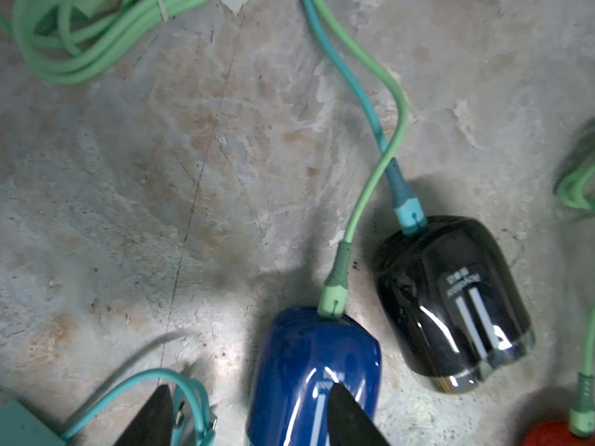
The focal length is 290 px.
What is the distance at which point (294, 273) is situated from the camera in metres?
0.146

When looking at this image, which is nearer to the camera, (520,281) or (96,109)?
(96,109)

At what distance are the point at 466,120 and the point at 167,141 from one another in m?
0.145

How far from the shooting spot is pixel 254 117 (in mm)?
131

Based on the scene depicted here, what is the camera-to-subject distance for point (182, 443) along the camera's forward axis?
140mm

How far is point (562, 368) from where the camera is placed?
0.645 ft

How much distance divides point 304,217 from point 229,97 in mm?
63

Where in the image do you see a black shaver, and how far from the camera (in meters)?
[446,296], 0.136 meters

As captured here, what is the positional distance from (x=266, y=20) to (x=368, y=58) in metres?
0.048

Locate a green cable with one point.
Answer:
(334, 286)

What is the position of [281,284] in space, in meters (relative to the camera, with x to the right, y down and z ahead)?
(-0.009, 0.029, 0.145)

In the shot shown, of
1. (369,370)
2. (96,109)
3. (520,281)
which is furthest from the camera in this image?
(520,281)

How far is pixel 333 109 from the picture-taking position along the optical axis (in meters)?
0.140

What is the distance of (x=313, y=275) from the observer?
0.489 ft

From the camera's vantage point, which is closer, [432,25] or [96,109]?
[96,109]

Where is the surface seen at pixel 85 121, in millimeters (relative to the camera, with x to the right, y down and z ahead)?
(-90, -41, 110)

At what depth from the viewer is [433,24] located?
148 millimetres

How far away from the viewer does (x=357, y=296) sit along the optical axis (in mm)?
158

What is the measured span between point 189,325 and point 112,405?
5.4cm

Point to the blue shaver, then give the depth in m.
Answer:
(308, 367), 0.126 m

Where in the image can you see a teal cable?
[408,205]
